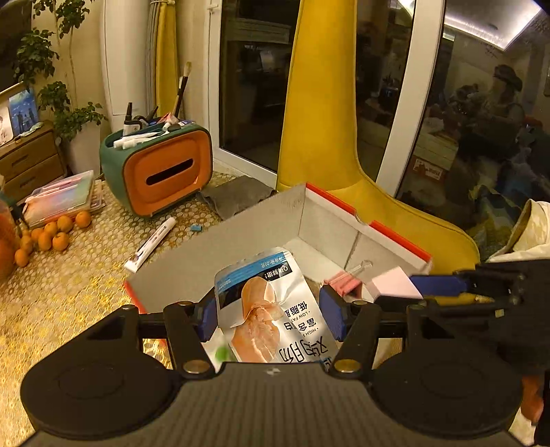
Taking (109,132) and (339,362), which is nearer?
(339,362)

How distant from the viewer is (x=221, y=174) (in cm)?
58.7

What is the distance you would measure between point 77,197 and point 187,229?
25.6 centimetres

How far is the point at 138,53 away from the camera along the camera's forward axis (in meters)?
1.067

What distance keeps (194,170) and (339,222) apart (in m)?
0.285

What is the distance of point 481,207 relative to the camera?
3.003 ft

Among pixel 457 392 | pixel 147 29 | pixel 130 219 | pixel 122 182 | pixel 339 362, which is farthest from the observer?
pixel 147 29

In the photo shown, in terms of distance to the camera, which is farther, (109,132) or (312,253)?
(109,132)

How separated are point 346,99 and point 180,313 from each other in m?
0.484

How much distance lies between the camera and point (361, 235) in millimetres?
332

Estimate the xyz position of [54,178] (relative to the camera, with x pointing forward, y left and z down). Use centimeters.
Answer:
(107.3, 126.1, -29.4)

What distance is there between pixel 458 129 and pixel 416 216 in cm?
55.4

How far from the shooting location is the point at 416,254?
28.0 centimetres

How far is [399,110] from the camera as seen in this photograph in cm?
76.3

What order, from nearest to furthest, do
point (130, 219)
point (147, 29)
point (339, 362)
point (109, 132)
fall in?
point (339, 362) → point (130, 219) → point (147, 29) → point (109, 132)

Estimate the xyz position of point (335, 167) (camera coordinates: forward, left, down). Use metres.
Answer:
(0.503, -0.129, -0.125)

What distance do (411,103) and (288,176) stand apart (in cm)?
57.5

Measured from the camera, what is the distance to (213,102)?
1380 mm

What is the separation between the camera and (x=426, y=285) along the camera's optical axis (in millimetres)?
181

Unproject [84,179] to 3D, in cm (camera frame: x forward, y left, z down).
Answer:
(45.0, 41.5, -10.9)

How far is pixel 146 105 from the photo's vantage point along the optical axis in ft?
4.227

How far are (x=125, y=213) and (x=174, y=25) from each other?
4.109ft
